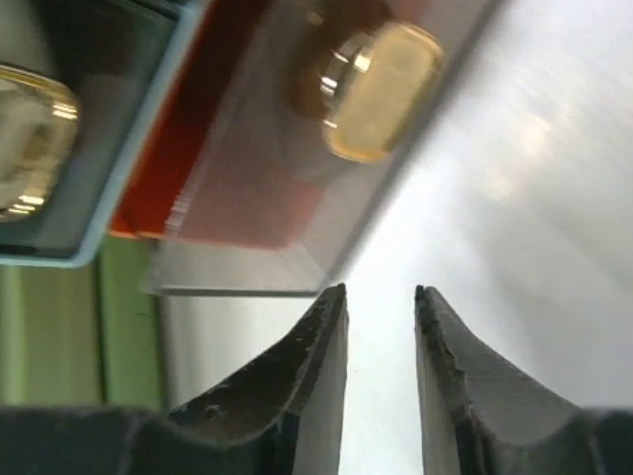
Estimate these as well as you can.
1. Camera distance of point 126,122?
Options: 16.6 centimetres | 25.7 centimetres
16.6 centimetres
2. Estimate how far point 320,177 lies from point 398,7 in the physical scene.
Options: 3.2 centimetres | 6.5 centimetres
6.5 centimetres
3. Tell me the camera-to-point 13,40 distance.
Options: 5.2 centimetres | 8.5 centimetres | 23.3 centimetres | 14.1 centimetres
14.1 centimetres
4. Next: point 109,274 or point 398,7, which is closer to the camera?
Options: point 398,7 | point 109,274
point 398,7
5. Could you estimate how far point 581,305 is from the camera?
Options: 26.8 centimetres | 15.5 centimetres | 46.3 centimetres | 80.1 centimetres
15.5 centimetres
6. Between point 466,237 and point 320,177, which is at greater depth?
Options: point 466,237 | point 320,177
point 320,177
